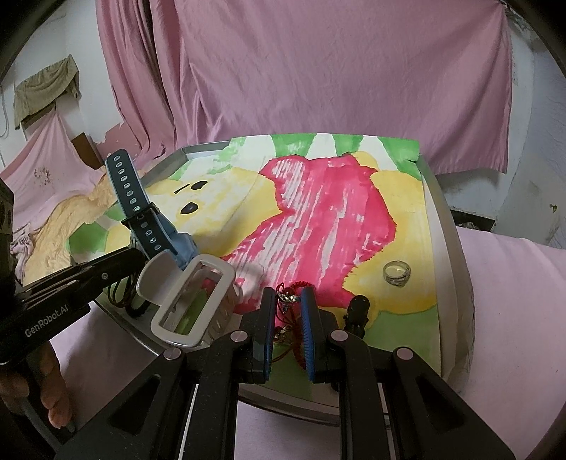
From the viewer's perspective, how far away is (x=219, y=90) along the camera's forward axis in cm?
69.5

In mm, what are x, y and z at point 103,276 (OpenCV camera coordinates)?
(-123, 26, 108)

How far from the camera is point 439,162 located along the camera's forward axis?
0.691 meters

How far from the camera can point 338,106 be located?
27.35 inches

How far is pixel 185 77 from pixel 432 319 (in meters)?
1.060

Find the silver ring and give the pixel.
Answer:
[397,273]

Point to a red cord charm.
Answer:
(288, 298)

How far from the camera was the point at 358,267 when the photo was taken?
149 mm

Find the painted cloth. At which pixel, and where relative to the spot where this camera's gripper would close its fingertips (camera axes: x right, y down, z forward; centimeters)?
(318, 198), offset (3.2, -7.6, 7.8)

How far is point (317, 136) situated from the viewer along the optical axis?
236mm

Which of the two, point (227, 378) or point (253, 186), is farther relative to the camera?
point (253, 186)

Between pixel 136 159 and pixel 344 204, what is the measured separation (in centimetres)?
181.8

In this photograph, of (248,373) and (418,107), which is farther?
(418,107)

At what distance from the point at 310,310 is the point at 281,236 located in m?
0.093

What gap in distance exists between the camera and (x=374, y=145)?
214 mm

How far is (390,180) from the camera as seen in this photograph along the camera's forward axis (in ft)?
0.647

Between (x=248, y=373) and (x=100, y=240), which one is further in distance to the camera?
(x=100, y=240)

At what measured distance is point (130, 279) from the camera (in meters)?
0.155

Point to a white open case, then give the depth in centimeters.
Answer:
(193,300), 13.3 centimeters

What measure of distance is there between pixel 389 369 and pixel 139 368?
0.158 metres

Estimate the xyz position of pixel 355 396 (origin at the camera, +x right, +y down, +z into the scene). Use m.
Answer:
(0.020, 0.044, 0.047)
